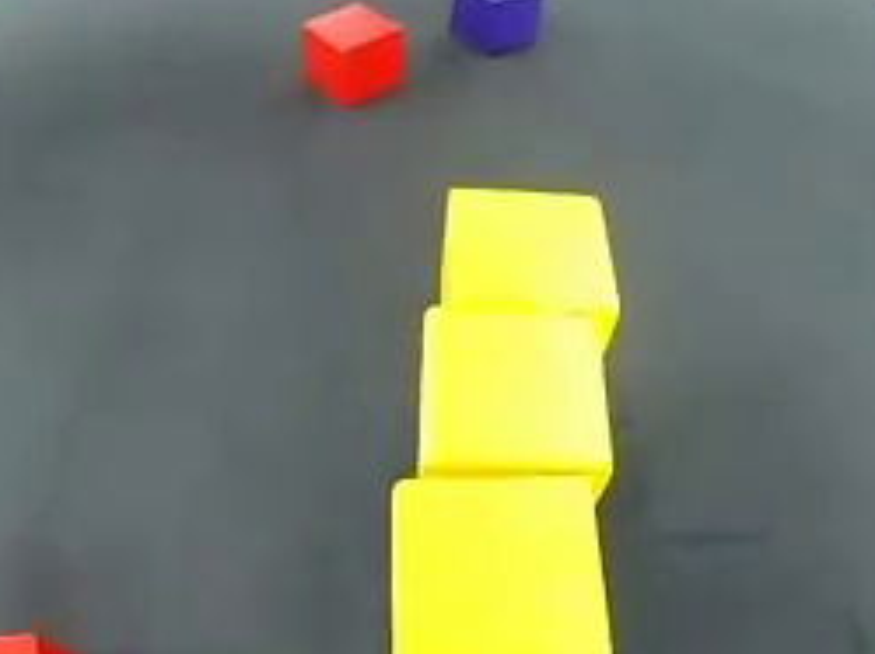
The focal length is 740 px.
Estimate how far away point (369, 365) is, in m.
0.217
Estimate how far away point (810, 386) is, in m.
0.229
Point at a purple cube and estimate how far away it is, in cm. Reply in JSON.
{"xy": [502, 5], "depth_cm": 28.8}
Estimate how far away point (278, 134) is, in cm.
26.4
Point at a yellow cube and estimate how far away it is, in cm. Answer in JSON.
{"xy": [502, 575], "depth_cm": 10.3}
